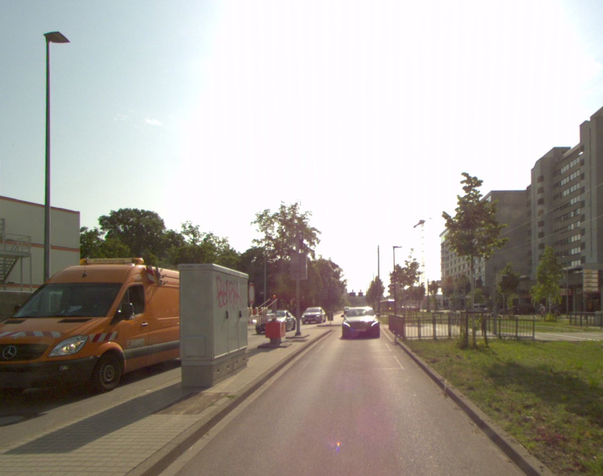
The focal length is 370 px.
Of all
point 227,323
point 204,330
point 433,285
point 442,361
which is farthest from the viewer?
point 433,285

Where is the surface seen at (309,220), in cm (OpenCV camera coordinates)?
(203, -308, 7544)

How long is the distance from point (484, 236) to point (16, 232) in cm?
2935

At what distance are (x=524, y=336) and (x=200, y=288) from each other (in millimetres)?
16198

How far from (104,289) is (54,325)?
3.61 ft

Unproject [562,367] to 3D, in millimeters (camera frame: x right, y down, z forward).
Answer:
(6260, 3018, 7818)

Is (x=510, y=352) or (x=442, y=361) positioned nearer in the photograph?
(x=442, y=361)

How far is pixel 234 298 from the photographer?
26.3 feet

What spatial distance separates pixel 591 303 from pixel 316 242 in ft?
170

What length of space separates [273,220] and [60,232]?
49762 mm

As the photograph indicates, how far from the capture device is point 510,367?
7.45 m

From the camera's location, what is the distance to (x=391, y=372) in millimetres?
8094

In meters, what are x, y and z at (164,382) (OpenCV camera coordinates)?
(-3.11, 3.32, 8.71)

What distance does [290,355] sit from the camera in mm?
11293

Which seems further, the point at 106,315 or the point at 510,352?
the point at 510,352

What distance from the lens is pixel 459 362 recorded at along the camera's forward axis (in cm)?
867

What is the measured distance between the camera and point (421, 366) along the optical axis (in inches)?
319

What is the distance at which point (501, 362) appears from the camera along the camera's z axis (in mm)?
8266

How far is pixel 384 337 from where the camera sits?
16.9m

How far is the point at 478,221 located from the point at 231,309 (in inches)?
302

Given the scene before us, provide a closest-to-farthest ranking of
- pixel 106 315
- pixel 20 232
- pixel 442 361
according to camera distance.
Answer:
pixel 106 315 → pixel 442 361 → pixel 20 232

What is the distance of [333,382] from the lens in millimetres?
7500

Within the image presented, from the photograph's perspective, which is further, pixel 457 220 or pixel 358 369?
pixel 457 220
